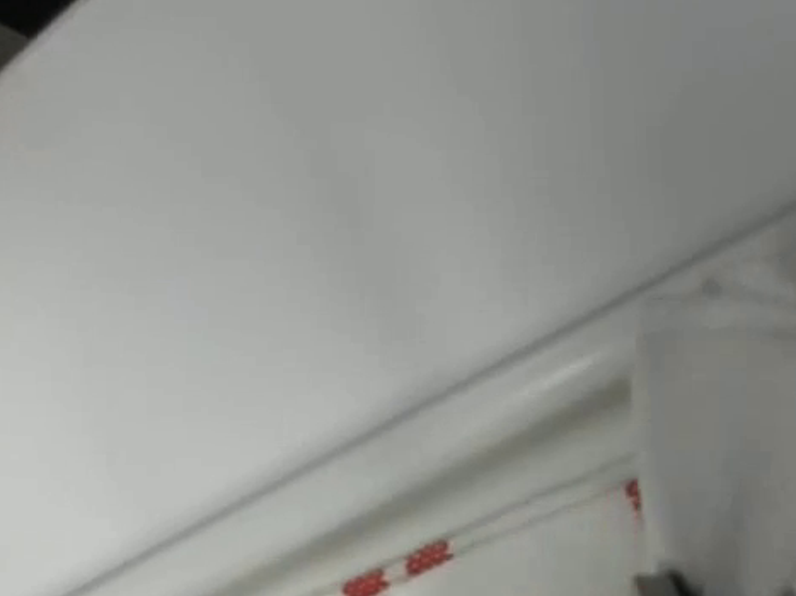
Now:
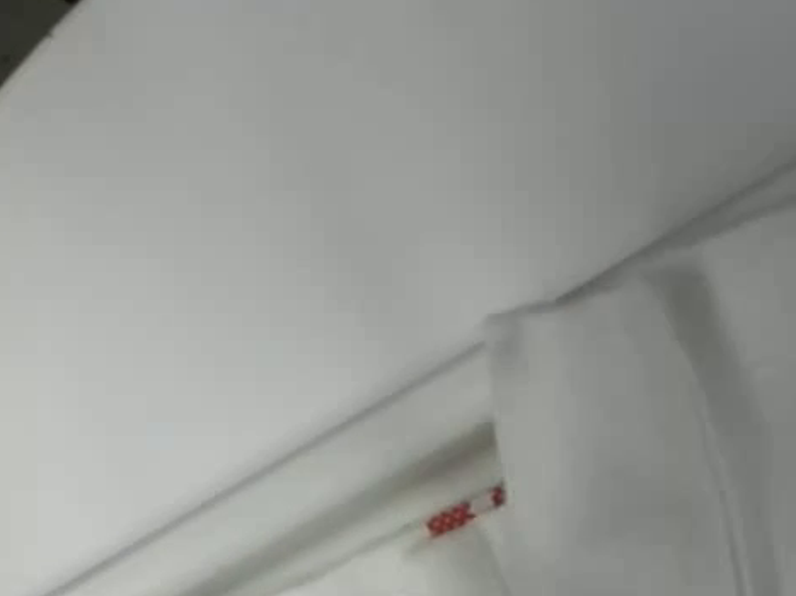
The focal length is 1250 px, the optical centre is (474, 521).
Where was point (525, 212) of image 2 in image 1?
[444, 286]
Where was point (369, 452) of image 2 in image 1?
[283, 519]
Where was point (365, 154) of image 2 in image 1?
[290, 223]
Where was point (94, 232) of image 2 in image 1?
[24, 288]
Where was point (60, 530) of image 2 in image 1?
out of view
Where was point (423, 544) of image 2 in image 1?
out of view
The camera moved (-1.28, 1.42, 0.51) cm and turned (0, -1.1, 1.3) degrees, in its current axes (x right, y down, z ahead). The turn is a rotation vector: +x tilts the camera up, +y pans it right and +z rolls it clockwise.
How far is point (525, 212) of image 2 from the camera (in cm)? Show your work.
Match in image 1: (444, 286)
Lens distortion: small
Corrected for the turn = (444, 286) rotated by (0, 1.1, -1.3) degrees = (463, 287)
Parallax in y = 287 - 212 = 75 px
Pixels from centre = 287 - 521 = -234 px
Depth = (focal length * move down - pixels from centre * move ahead) / parallax = (1250 * 1.42 - (-234) * 0.51) / 75 = (1775 - (-119.34)) / 75 = 1894.34 / 75 = 25.3 cm
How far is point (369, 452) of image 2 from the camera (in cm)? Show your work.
Match in image 1: (283, 519)
Lens distortion: small
Corrected for the turn = (283, 519) rotated by (0, 1.1, -1.3) degrees = (307, 523)
Parallax in y = 523 - 452 = 71 px
Pixels from centre = 523 - 521 = 2 px
Depth = (focal length * move down - pixels from centre * move ahead) / parallax = (1250 * 1.42 - 2 * 0.51) / 71 = (1775 - 1.02) / 71 = 1773.98 / 71 = 25.0 cm
